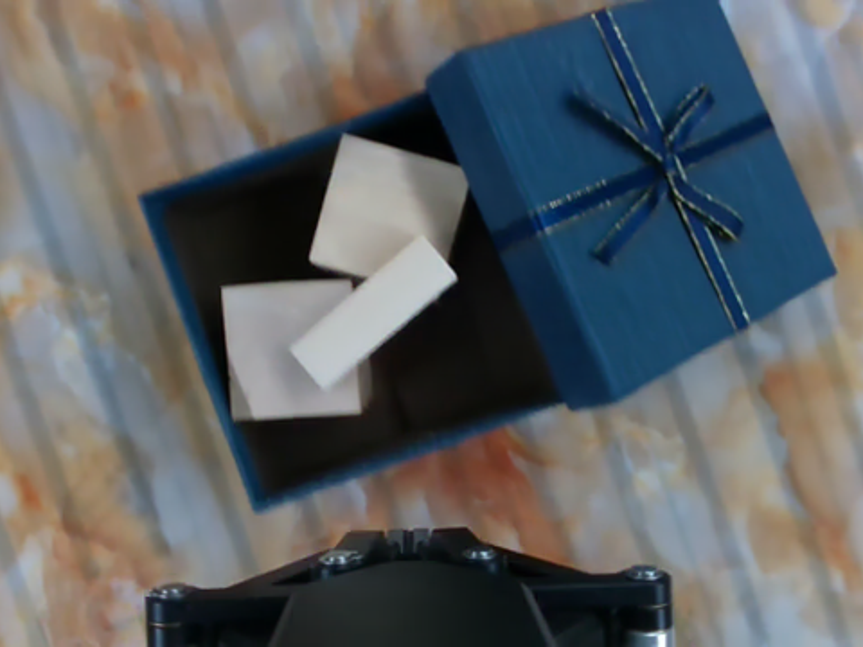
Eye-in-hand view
Not the length, the width: how wide is the square block @ <398, 189>?
Answer:
5.8cm
